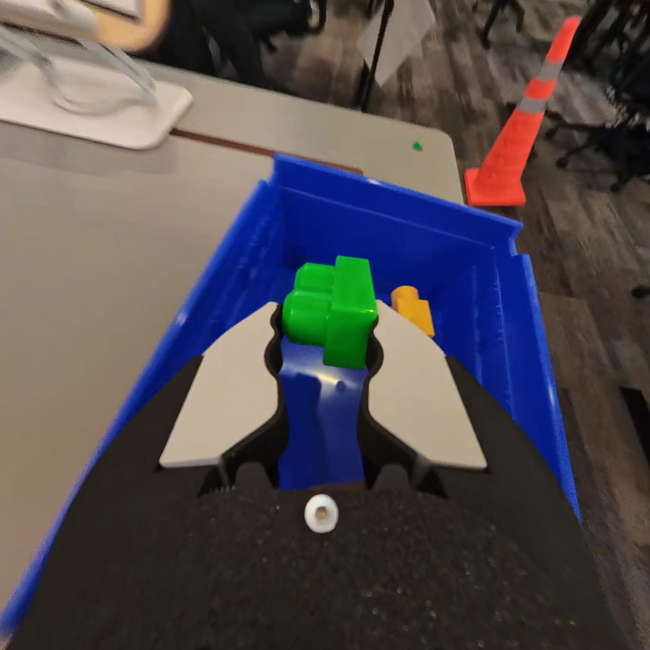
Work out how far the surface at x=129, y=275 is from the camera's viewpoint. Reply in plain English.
In this image, the depth of the surface at x=129, y=275 is roughly 0.266 m.

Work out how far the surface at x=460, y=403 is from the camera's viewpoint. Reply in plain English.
In this image, the depth of the surface at x=460, y=403 is roughly 0.075 m.

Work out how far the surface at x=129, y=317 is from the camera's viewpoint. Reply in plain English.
In this image, the depth of the surface at x=129, y=317 is roughly 0.247 m.

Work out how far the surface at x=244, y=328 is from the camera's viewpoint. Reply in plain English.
In this image, the depth of the surface at x=244, y=328 is roughly 0.106 m.

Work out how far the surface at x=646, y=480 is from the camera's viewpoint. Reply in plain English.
In this image, the depth of the surface at x=646, y=480 is roughly 0.990 m.

